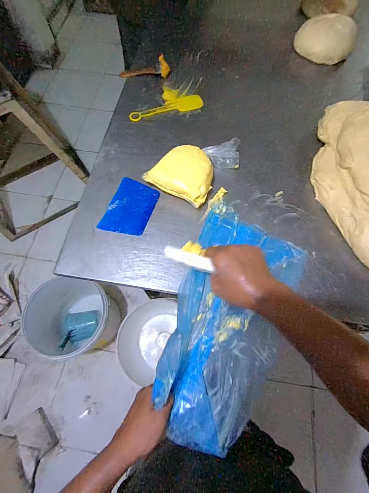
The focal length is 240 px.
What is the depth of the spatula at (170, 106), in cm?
60.7
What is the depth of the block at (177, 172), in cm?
49.0
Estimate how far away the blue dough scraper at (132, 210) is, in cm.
48.8
